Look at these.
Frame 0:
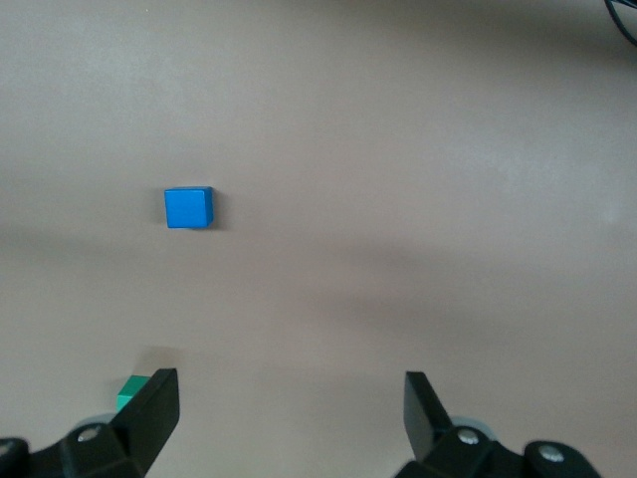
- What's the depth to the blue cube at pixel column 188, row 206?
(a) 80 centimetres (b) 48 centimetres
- b
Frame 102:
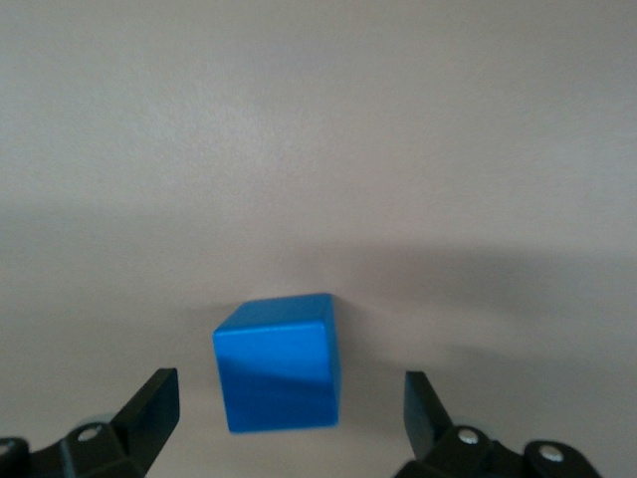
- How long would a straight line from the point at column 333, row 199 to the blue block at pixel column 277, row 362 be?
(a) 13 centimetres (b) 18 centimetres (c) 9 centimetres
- c
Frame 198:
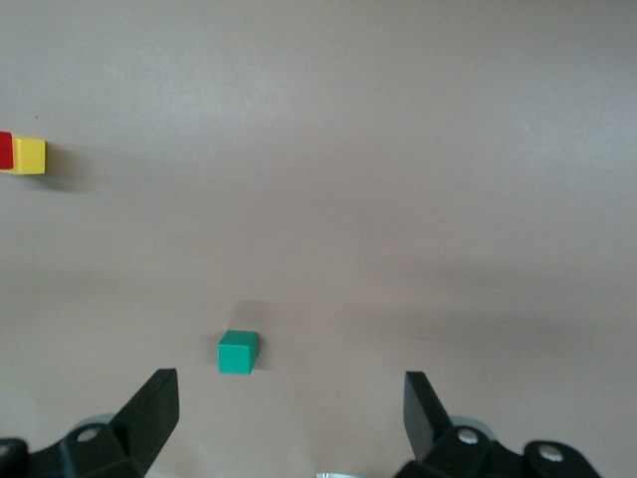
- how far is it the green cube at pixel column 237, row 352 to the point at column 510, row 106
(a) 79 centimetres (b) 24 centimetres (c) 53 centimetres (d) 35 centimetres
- c
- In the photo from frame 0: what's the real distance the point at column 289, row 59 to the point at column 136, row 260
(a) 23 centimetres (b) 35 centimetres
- b
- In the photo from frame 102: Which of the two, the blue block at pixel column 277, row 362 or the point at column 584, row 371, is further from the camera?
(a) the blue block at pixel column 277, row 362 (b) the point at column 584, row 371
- b
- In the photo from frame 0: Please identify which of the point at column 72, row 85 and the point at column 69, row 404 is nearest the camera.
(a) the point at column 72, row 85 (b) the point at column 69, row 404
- a
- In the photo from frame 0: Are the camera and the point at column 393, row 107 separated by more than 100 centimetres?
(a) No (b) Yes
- a
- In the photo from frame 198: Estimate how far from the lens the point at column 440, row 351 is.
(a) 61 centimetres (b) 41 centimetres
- a
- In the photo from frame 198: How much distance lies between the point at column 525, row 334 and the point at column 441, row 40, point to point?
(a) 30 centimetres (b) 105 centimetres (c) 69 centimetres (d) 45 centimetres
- d
